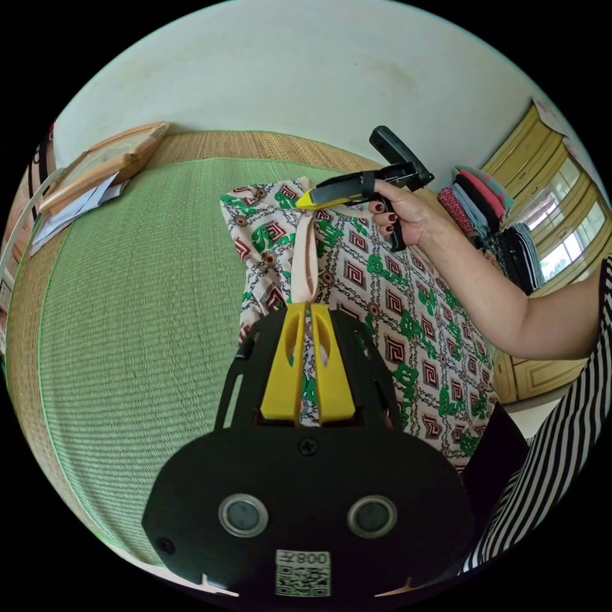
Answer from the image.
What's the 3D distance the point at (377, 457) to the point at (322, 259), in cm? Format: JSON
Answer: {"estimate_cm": 26.2}
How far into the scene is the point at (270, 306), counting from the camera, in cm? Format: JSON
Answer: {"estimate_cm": 20.3}
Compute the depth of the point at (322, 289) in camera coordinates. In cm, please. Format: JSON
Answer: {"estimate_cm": 25.0}
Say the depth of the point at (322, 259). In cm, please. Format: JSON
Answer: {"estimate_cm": 27.1}
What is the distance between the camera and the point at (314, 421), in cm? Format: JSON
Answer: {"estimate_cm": 17.4}
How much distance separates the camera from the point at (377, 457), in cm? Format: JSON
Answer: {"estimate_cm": 4.2}
